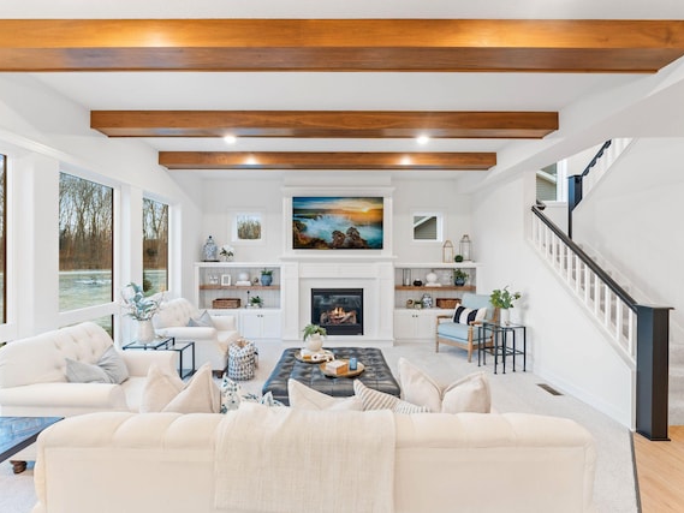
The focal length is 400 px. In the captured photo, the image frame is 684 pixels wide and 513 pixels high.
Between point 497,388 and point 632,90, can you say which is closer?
point 632,90

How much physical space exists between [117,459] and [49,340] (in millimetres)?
1974

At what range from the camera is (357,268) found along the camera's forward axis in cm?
690

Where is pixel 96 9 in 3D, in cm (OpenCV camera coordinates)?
(-143, -144, 231)

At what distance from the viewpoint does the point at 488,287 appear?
6782 millimetres

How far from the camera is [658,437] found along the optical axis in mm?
3282

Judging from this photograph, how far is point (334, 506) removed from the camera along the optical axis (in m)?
1.54

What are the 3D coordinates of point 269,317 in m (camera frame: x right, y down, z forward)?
(-1.27, 1.08, 6.97)

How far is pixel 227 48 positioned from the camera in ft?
7.89

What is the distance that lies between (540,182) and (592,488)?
769 cm

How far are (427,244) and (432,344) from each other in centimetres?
186

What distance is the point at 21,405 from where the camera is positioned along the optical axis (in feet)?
8.83

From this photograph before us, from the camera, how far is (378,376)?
3658mm

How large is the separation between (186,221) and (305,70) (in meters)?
4.70

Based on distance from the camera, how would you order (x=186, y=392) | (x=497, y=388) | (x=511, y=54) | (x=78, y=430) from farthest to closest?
1. (x=497, y=388)
2. (x=511, y=54)
3. (x=186, y=392)
4. (x=78, y=430)

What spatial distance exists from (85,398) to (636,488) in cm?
374

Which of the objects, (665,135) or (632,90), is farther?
(665,135)

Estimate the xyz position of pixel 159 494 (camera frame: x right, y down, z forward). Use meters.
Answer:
(-0.73, 0.95, 1.58)

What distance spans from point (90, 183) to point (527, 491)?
16.1 feet

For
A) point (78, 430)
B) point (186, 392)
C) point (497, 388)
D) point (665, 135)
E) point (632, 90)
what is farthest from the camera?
point (497, 388)

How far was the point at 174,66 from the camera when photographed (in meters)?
2.62

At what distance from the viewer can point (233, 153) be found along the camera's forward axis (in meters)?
5.69

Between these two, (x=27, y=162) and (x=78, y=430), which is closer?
(x=78, y=430)
